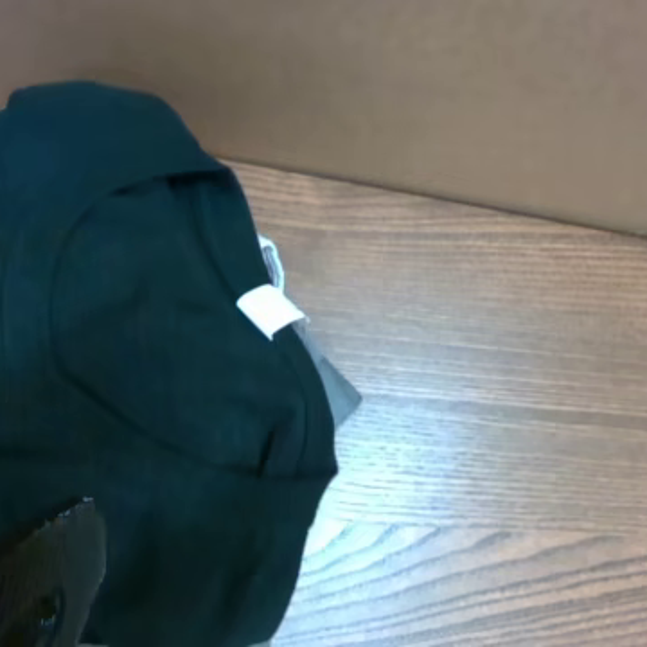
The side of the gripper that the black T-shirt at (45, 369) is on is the left.
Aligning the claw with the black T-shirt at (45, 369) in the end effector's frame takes 14.6 cm left and 5.5 cm down.
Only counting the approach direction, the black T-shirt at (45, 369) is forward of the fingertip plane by 14.6 cm.
